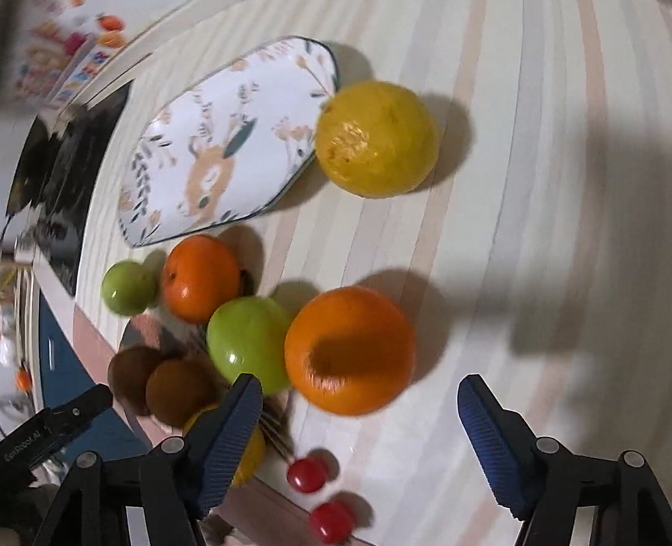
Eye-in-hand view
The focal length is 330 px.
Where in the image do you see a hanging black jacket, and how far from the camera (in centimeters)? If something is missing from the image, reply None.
None
Give a pixel on a plate, and its distance along the optical axis in centimeters. If something is missing from the image, reply None.
x=224, y=146, 25.2 cm
Judging from the image, how far is the spot at pixel x=449, y=245 from the green apple located at x=247, y=344 (centimeters)? If something is missing from the image, reply None.
about 11.9 cm
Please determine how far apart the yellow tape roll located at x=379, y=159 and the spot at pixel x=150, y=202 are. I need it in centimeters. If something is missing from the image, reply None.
None
Give me the range from the camera to the yellow citrus located at x=377, y=139. I need it in centimeters. If something is missing from the image, reply None.
about 13.2 cm
